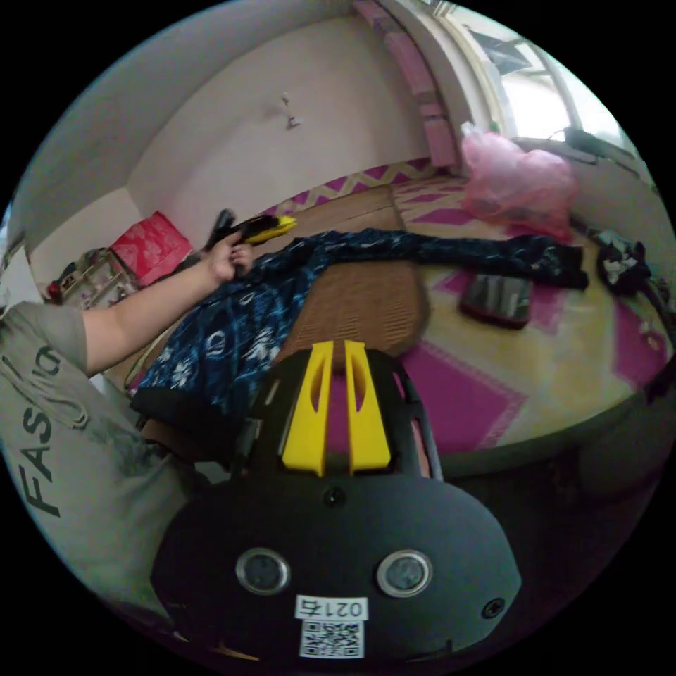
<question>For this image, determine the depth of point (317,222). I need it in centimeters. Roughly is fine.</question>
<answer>About 117 centimeters.</answer>
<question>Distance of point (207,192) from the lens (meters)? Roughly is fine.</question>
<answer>Roughly 2.11 meters.</answer>
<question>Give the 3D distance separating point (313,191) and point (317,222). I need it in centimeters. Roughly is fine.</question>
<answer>134 centimeters or so.</answer>
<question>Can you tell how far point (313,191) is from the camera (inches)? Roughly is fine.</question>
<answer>I'd estimate 78 inches.</answer>
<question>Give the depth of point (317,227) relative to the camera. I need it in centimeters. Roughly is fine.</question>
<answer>105 centimeters or so.</answer>
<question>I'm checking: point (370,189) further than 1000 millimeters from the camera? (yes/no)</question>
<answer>yes</answer>
